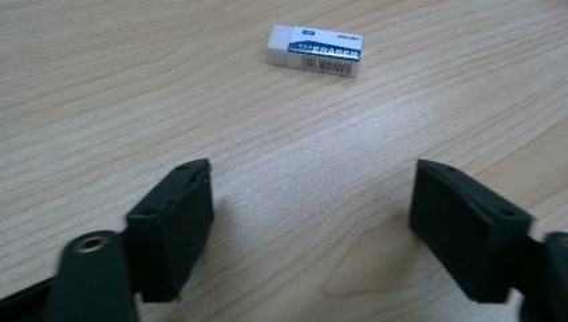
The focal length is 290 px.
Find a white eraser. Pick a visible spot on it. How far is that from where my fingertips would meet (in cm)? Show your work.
Where the fingertips would meet: pixel (310, 177), depth: about 11.2 cm
White eraser: pixel (312, 50), depth: about 13.0 cm
Forward = object depth - fingertip depth = 13.0 - 11.2 = 1.8 cm
Right of the fingertips: about 0.3 cm
Down from the fingertips: about -5.6 cm
Straight-line distance = sqrt(forward^2 + right^2 + down^2) = sqrt(1.8^2 + 0.3^2 + (-5.6)^2) = 5.9 cm
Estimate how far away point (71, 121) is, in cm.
12.4
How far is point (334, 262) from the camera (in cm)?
9.7
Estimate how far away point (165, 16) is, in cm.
15.8
